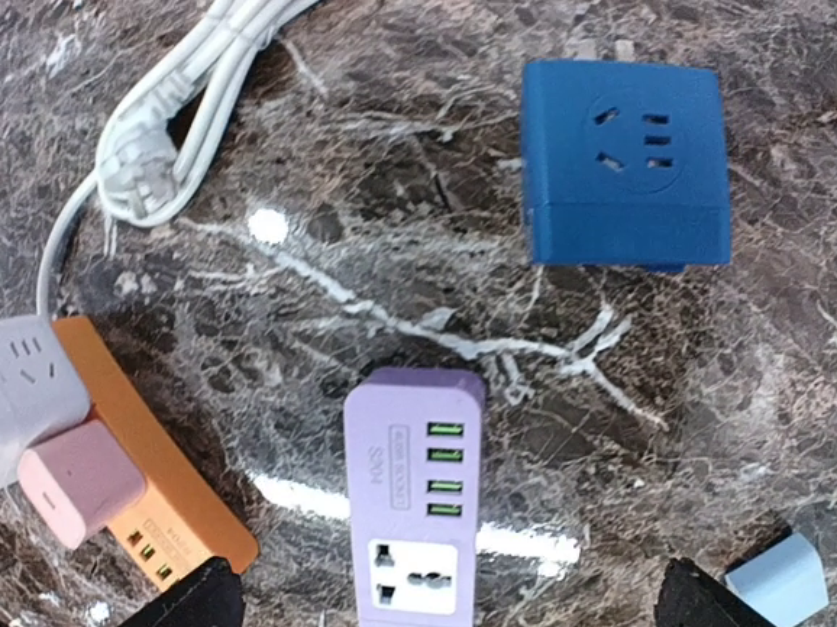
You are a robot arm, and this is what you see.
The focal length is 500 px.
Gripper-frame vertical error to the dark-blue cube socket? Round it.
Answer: 8 cm up in the wrist view.
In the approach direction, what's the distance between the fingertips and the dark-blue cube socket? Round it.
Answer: 7 cm more.
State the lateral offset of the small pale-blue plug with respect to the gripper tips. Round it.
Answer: 15 cm to the right, roughly.
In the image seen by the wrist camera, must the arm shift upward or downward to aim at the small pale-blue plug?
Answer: Shift down, then it points at the small pale-blue plug.
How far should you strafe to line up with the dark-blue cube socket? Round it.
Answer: Should be 5 cm to the right.
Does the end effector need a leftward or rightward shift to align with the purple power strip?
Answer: Left.
